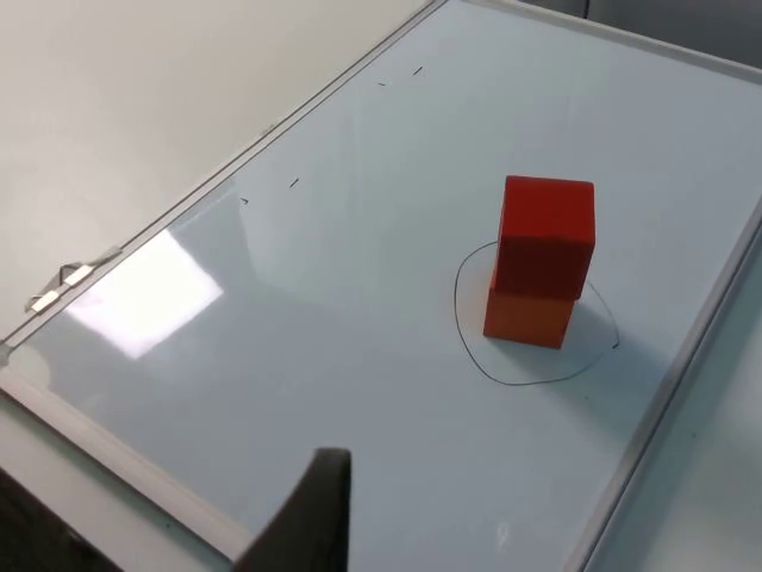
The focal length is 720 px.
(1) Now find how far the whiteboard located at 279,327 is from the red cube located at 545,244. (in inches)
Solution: 7.5 in
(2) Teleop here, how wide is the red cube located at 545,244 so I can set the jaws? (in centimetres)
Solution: 5.0 cm
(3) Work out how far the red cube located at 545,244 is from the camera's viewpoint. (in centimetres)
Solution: 39.3 cm
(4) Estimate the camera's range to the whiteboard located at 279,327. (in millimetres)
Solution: 488 mm
